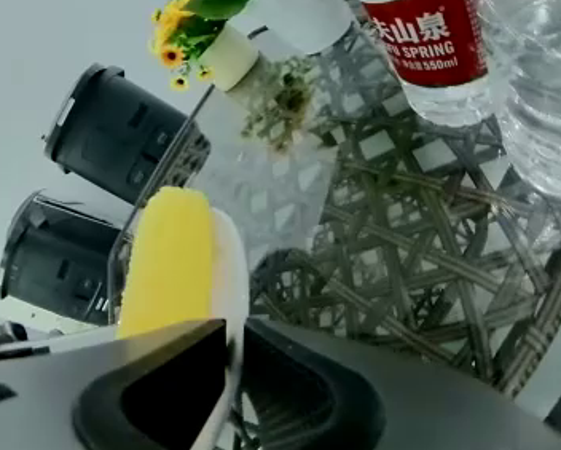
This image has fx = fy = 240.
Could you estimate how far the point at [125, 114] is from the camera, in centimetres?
89.5cm
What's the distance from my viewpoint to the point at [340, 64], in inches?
8.8in
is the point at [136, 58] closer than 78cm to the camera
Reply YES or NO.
NO
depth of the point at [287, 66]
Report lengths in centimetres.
29.0cm
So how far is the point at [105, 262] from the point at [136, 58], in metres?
1.265m
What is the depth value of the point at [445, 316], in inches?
4.3in
